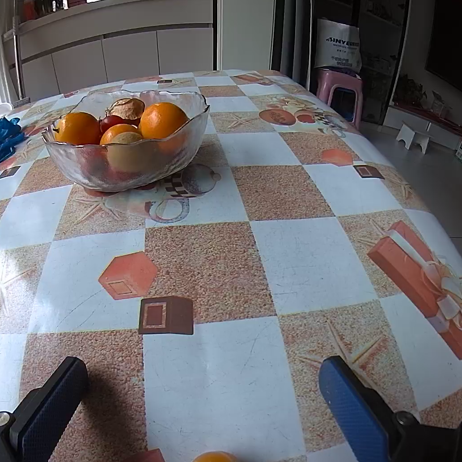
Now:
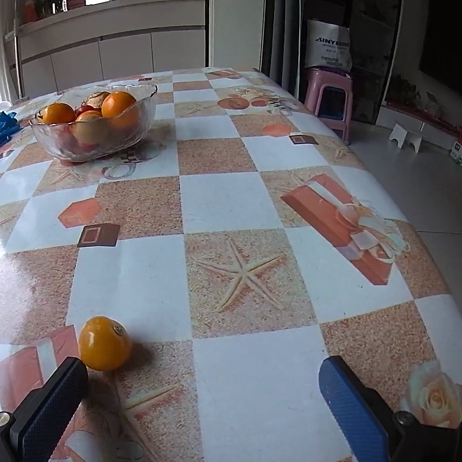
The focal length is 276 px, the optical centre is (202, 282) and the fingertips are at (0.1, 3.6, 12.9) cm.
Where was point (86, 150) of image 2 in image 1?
[123, 180]
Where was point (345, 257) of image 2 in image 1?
[436, 330]
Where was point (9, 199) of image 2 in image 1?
[22, 241]
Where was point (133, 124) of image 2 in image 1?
[185, 147]
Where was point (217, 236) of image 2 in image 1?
[315, 318]
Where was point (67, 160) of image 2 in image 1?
[95, 190]
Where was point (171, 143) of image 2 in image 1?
[224, 170]
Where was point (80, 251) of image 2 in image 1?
[144, 341]
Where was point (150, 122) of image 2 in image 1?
[199, 143]
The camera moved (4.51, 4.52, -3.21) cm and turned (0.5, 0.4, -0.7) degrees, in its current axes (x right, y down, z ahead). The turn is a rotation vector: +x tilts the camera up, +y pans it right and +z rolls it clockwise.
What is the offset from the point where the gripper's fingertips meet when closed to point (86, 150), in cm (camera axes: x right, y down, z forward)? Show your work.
In image 1: (123, 180)
Lens distortion: too large to triangulate
Depth ≈ 19.8 cm
Right of the camera ≈ -9.7 cm
Down from the camera ≈ -11.1 cm
Offset = (right, down, depth) - fingertips = (-9.7, -11.1, 19.8) - (0.1, 3.6, 12.9) = (-9.8, -14.7, 6.9) cm
Would the fingertips close on that exact spot? no
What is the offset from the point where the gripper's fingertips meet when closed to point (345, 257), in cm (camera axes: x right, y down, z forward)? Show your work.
In image 1: (436, 330)
Lens distortion: too large to triangulate
Depth ≈ 14.4 cm
Right of the camera ≈ 8.3 cm
Down from the camera ≈ -1.5 cm
Offset = (right, down, depth) - fingertips = (8.3, -1.5, 14.4) - (0.1, 3.6, 12.9) = (8.2, -5.1, 1.5) cm
Would the fingertips close on that exact spot? no
